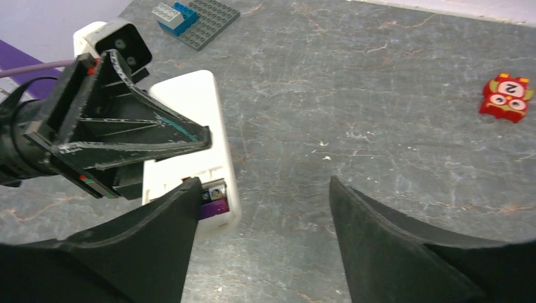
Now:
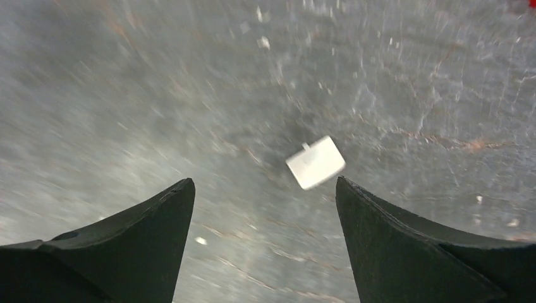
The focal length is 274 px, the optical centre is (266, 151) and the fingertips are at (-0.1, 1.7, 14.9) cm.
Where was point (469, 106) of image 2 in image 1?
[487, 181]
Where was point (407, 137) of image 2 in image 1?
[446, 207]
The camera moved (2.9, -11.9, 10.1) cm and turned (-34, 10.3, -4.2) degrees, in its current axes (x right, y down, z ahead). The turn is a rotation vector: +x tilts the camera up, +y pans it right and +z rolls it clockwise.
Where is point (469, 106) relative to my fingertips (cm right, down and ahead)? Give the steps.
Match in image 1: (487, 181)
Lens distortion: small
Without the rotation = (487, 181) rotated by (34, -10.3, 4.2) degrees = (434, 29)
Shift in y = 29 - 106 = -77 px
Pixels from centre = 29 - 151 = -122 px
Depth = (focal length * move down - pixels from centre * move ahead) / shift = (274 * (-11.9) - (-122) * 10.1) / (-77) = (-3260.6 - (-1232.2)) / (-77) = -2028.4 / (-77) = 26.3 cm
Right of the camera ~ 19.7 cm
Down from the camera ~ -4.4 cm
From the fingertips = (right, down, depth) - fingertips = (19.7, -4.4, 26.3) - (-0.1, 1.7, 14.9) = (19.8, -6.1, 11.4) cm
Between the fingers? no
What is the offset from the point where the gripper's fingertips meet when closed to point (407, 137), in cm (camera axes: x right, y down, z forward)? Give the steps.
Match in image 1: (446, 207)
Lens distortion: small
Without the rotation = (446, 207) rotated by (34, -10.3, 4.2) degrees = (389, 51)
Shift in y = 51 - 137 = -86 px
Pixels from centre = 51 - 151 = -100 px
Depth = (focal length * move down - pixels from centre * move ahead) / shift = (274 * (-11.9) - (-100) * 10.1) / (-86) = (-3260.6 - (-1010)) / (-86) = -2250.6 / (-86) = 26.2 cm
Right of the camera = (x - centre x) * depth / focal length = (407 - 266) * 26.2 / 274 = 13.5 cm
Down from the camera = (y - centre y) * depth / focal length = (137 - 151) * 26.2 / 274 = -1.3 cm
From the fingertips = (right, down, depth) - fingertips = (13.5, -1.3, 26.2) - (-0.1, 1.7, 14.9) = (13.6, -3.0, 11.3) cm
Between the fingers? no
